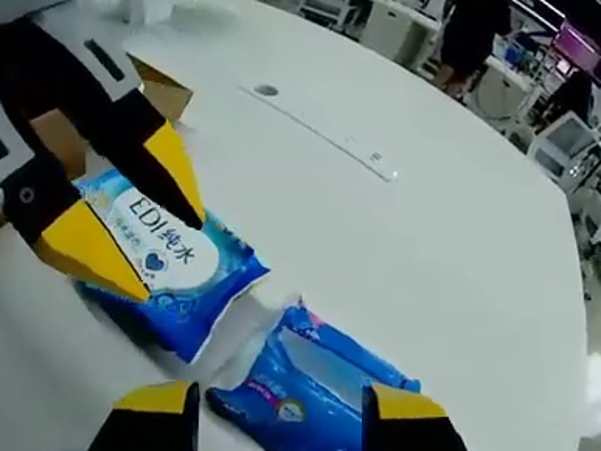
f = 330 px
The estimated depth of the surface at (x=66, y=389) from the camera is 17.0 centimetres.
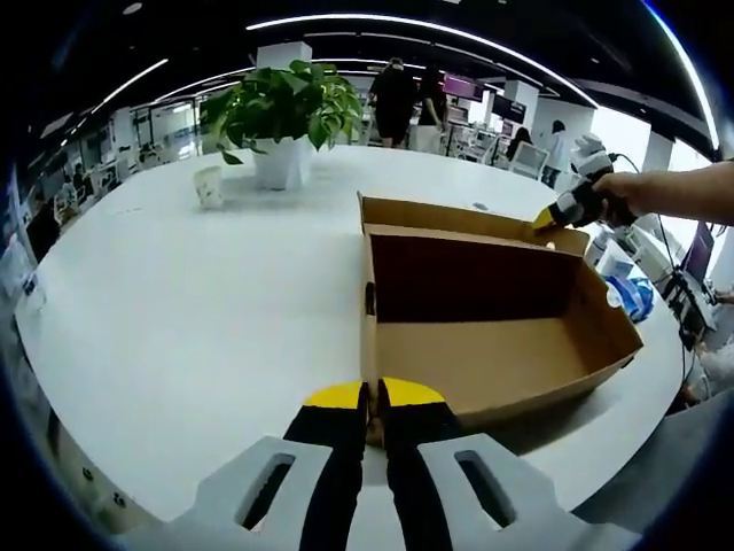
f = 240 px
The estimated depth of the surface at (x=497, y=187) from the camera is 71.7 centimetres.
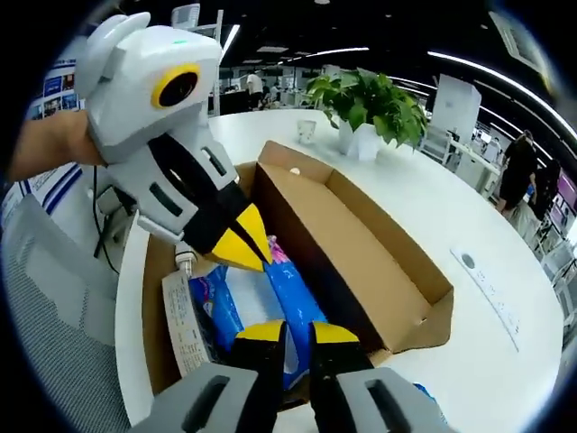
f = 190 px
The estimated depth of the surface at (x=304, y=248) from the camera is 17.9 centimetres.
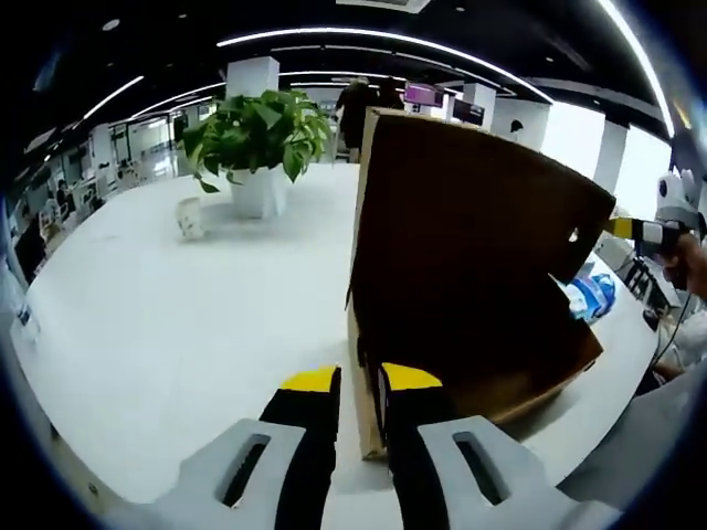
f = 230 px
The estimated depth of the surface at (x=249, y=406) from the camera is 19.1 centimetres.
